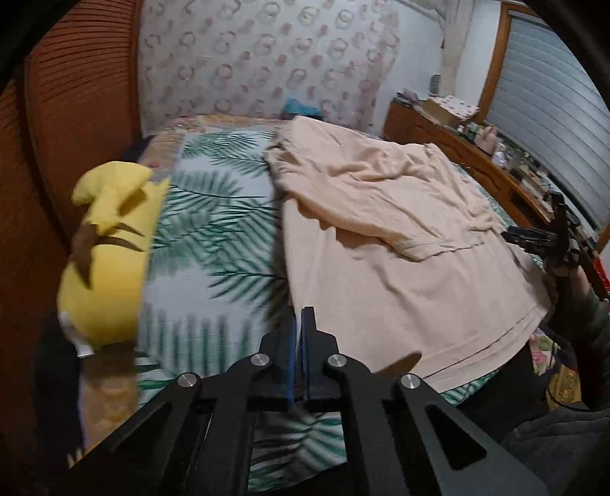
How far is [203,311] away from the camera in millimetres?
151

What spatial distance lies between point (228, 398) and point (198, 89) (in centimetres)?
212.1

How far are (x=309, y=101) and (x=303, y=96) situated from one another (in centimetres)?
7.2

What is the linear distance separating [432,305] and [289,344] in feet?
0.498

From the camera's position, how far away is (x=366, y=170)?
307mm

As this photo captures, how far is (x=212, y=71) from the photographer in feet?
4.444

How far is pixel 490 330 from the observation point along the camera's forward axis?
17.0 centimetres

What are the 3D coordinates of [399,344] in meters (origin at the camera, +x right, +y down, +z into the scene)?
(0.073, 0.064, 0.154)

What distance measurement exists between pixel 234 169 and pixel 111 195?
0.726 feet

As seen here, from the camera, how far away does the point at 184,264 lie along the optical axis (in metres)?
0.174

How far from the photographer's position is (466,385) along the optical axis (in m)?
0.133

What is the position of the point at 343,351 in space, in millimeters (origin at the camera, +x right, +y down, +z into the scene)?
(29, 62, 144)

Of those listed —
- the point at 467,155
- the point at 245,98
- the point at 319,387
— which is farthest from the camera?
the point at 245,98

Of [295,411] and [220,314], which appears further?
[220,314]

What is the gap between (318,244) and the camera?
0.198 metres

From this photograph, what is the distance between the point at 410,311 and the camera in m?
0.173

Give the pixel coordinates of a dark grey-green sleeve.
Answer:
[595,324]

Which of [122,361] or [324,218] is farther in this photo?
[122,361]
